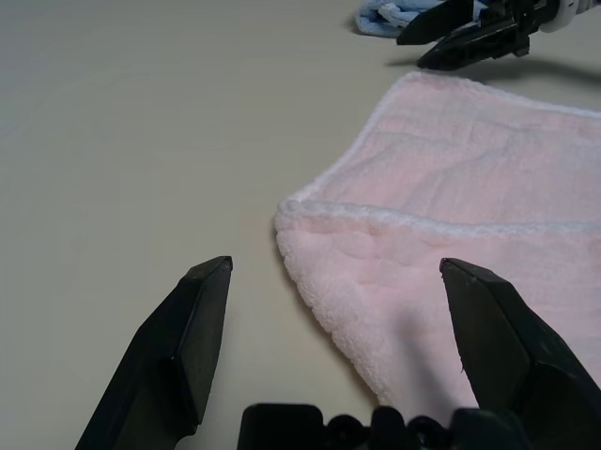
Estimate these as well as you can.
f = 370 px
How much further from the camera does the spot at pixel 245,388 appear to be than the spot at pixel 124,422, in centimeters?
8.1 cm
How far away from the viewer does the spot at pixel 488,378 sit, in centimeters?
8.5 cm
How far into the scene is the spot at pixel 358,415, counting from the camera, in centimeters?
13.4 cm
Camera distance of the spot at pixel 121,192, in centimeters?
23.4 cm
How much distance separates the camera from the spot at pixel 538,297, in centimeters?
17.3 cm
